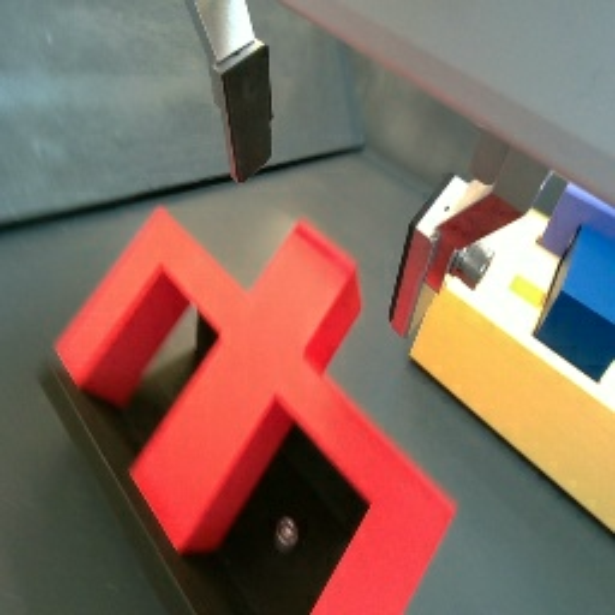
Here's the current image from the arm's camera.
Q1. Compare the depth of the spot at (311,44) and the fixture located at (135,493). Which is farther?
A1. the spot at (311,44)

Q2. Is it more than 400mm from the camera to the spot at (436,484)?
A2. no

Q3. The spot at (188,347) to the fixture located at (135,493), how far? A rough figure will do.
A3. about 105mm

